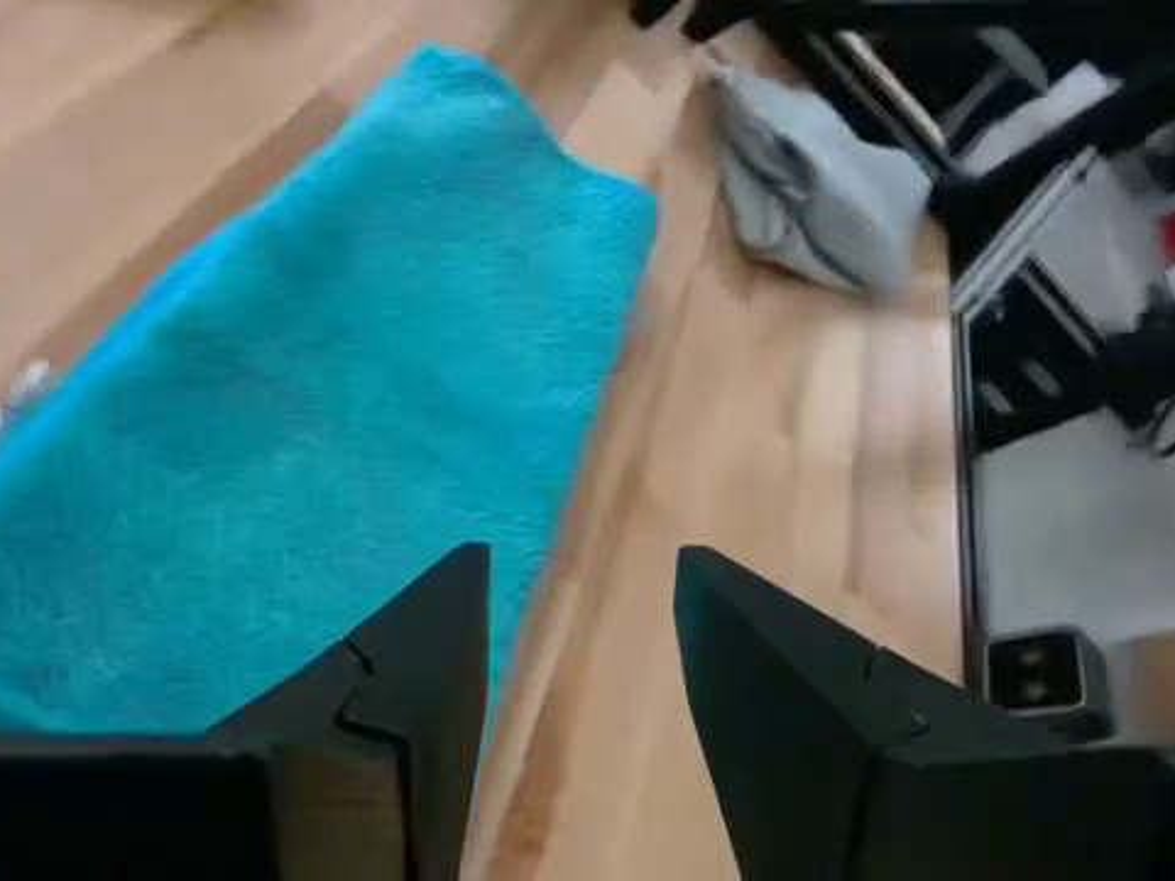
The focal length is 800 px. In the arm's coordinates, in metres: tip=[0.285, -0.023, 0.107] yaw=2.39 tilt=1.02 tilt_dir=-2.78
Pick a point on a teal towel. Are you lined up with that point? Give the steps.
Teal towel: at (314, 424)
Going straight down, the gripper lands at: (275, 729)
Offset right in the picture ≈ -0.003 m
Offset up in the picture ≈ 0.089 m
Picture right, in the arm's axes = (cos(yaw), sin(yaw)) = (cos(2.39), sin(2.39)) = (-0.731, 0.683)
Picture up, in the arm's axes = (-sin(yaw), cos(yaw)) = (-0.683, -0.731)
Move = offset right · picture right + offset up · picture up = -0.003 · (-0.731, 0.683) + 0.089 · (-0.683, -0.731) = (-0.059, -0.067) m
Target = tip + move = (0.285, -0.023) + (-0.059, -0.067) = (0.226, -0.090) m
Distance to move = √((-0.059)² + (-0.067)²) = 0.089 m
Lined up (within 0.02 m)? 0.089 ≥ 0.02, so no
